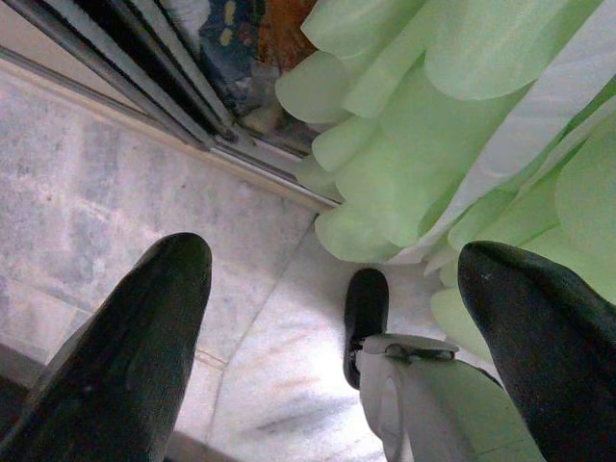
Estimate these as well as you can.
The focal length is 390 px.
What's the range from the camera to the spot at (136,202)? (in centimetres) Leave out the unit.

68.0

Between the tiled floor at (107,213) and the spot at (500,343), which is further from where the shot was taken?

tiled floor at (107,213)

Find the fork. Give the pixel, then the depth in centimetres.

can't see any fork

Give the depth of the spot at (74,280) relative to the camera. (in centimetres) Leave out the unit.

71.9

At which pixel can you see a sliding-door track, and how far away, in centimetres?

(184,115), 46.6cm

